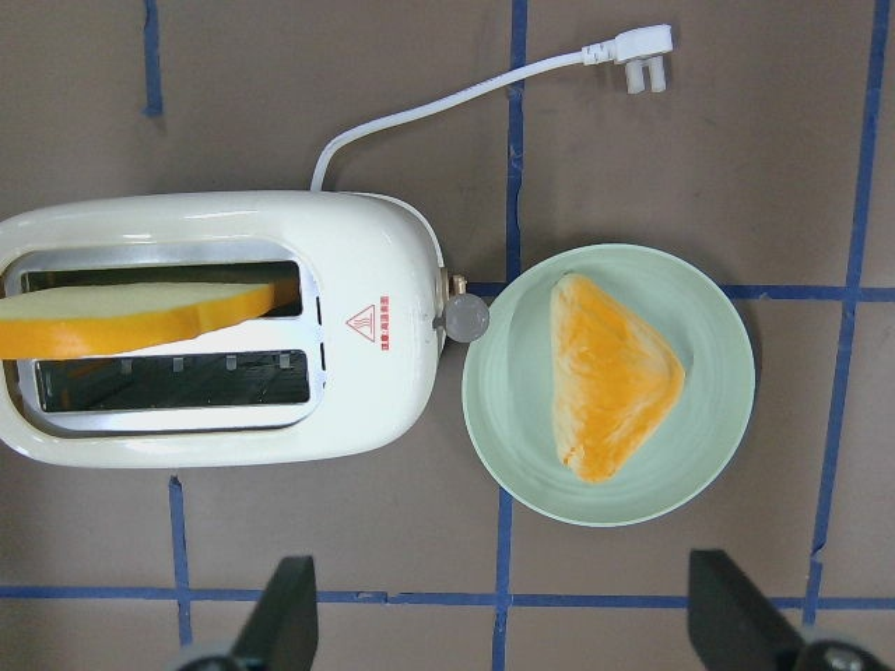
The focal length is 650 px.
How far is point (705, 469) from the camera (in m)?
0.448
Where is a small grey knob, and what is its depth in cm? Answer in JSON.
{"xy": [467, 318], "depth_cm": 31.3}
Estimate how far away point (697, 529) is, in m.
0.478
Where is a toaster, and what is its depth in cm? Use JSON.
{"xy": [327, 376], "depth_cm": 29.9}
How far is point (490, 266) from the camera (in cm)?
44.5
